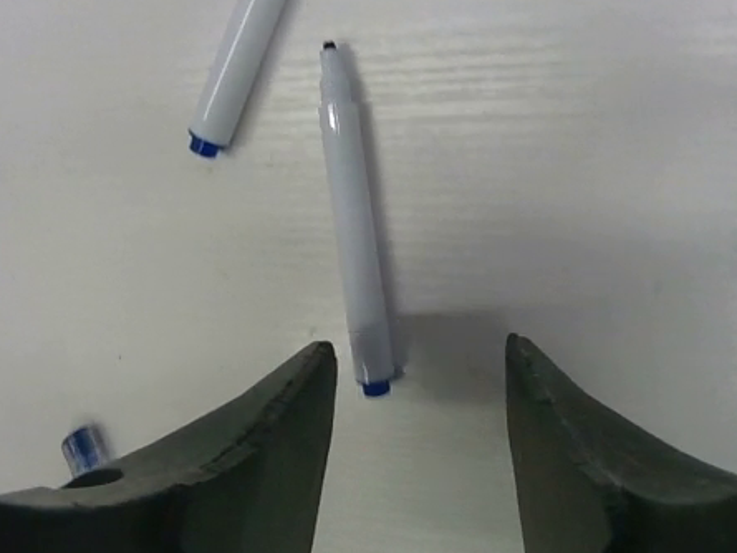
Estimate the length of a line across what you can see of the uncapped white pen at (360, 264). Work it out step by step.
Actual span ≈ 8.6 cm
Edges: (329, 43), (379, 395)
Apparent span = √((379 − 329)² + (395 − 43)²) = 356 px
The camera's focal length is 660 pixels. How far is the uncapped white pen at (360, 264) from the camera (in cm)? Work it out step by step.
Distance from the camera = focal length × actual span ÷ apparent span = 660 × 8.6 ÷ 356 = 15.9 cm
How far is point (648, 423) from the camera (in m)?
0.155
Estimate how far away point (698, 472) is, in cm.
7.5
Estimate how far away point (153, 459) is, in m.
0.082
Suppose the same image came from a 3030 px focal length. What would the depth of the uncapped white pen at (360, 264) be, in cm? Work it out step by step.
Distance from the camera = focal length × actual span ÷ apparent span = 3030 × 8.6 ÷ 356 = 73.2 cm
